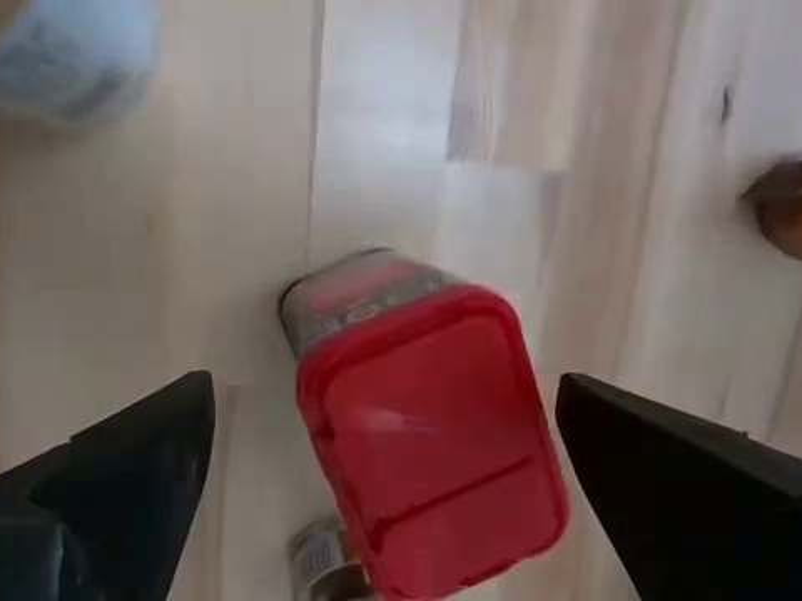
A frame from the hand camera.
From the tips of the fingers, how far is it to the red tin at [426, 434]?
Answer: It's 11 millimeters.
